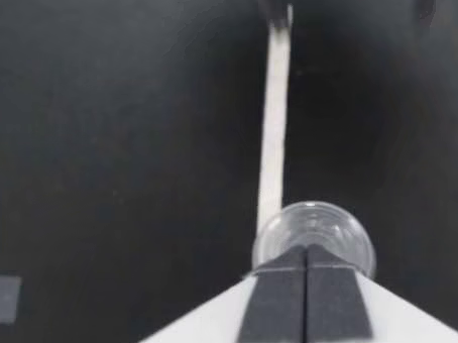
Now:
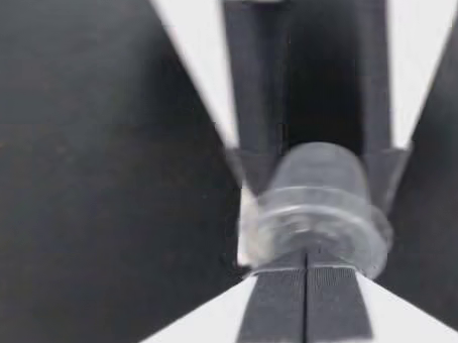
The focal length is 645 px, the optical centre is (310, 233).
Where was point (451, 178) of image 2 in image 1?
[431, 213]
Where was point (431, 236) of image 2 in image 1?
[414, 262]
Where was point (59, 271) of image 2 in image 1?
[110, 291]
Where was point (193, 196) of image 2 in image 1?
[219, 228]
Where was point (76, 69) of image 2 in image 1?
[121, 122]
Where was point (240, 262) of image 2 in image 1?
hidden
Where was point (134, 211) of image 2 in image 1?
[171, 241]
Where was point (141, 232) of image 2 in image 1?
[177, 258]
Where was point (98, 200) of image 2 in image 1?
[141, 232]
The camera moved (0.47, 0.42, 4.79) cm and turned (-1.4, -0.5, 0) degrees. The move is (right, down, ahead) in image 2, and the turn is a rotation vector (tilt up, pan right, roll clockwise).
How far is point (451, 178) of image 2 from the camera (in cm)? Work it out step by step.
Same point in image 1: (431, 213)
Lens distortion: small
Corrected for the turn = (431, 213) rotated by (1.4, 0.5, 0) degrees = (437, 197)
Disparity in y = 197 - 178 = 19 px
Pixels from centre = 197 - 233 = -36 px
Depth = (focal length * move down - pixels from centre * move ahead) / disparity = (645 * 0.42 - (-36) * 4.79) / 19 = (270.9 - (-172.44)) / 19 = 443.34 / 19 = 23.3 cm
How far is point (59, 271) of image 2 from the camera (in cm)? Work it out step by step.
Same point in image 1: (110, 291)
Lens distortion: small
Corrected for the turn = (110, 291) rotated by (1.4, 0.5, 0) degrees = (117, 275)
Disparity in x = 117 - 59 = 58 px
Pixels from centre = 117 - 310 = -193 px
Depth = (focal length * move right - pixels from centre * move ahead) / disparity = (645 * 0.47 - (-193) * 4.79) / 58 = (303.15 - (-924.47)) / 58 = 1227.62 / 58 = 21.2 cm
